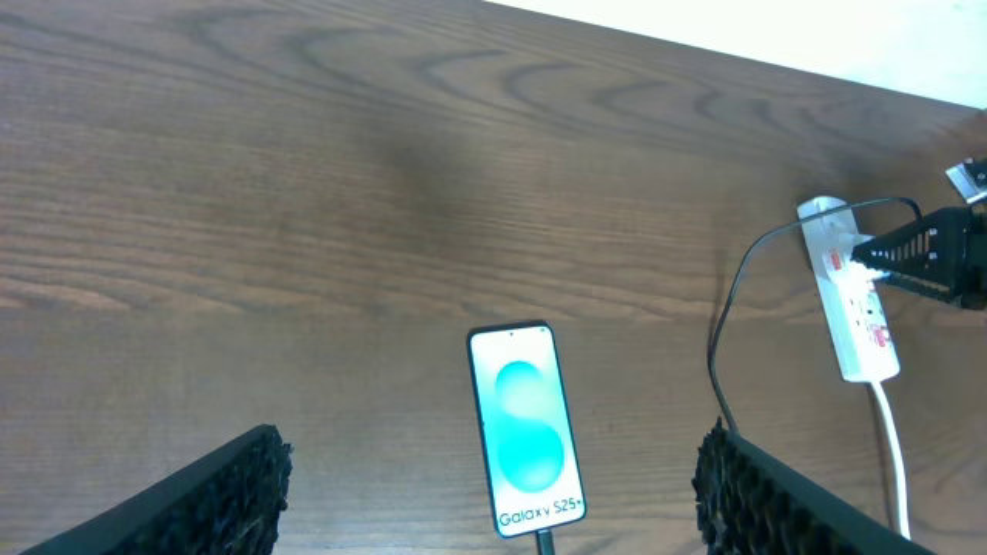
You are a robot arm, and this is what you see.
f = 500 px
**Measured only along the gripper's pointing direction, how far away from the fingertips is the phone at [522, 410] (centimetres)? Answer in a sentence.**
Moving straight along its axis, the tool tip reaches the level of the phone at [522, 410] after 24.4 cm.

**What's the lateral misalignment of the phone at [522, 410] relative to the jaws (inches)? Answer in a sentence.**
To line the gripper up with the phone at [522, 410], it needs to move 0.8 in right.

